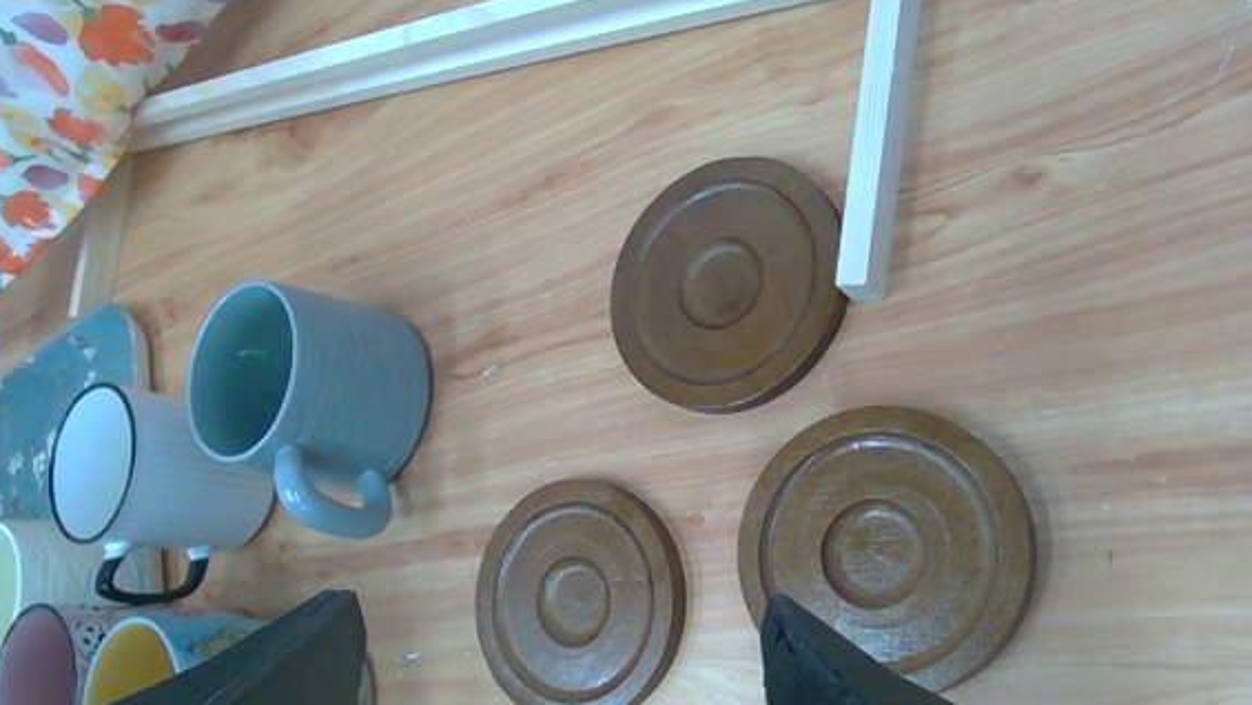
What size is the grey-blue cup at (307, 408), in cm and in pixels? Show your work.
True size ≈ 12.5 cm
Opposite edges: (188, 379), (420, 437)
Size in pixels = sqrt((420 - 188)^2 + (437 - 379)^2) = 239 px
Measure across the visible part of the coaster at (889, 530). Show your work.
True size ≈ 10.8 cm
Opposite edges: (757, 484), (1030, 590)
Size in pixels = sqrt((1030 - 757)^2 + (590 - 484)^2) = 293 px
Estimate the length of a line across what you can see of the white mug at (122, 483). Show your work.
True size ≈ 11.1 cm
Opposite edges: (58, 428), (207, 557)
Size in pixels = sqrt((207 - 58)^2 + (557 - 428)^2) = 197 px
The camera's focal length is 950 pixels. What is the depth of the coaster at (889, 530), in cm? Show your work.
Distance = focal length * true size / size in pixels = 950 * 10.8 / 293 = 35.0 cm
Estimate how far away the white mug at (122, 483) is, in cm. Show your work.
Distance = focal length * true size / size in pixels = 950 * 11.1 / 197 = 53.5 cm
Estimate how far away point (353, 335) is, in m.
0.47
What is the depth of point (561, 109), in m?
0.48
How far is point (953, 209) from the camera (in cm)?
36.0
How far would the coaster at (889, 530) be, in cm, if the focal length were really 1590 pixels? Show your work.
Distance = focal length * true size / size in pixels = 1590 * 10.8 / 293 = 58.6 cm
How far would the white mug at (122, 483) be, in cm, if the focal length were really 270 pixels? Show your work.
Distance = focal length * true size / size in pixels = 270 * 11.1 / 197 = 15.2 cm
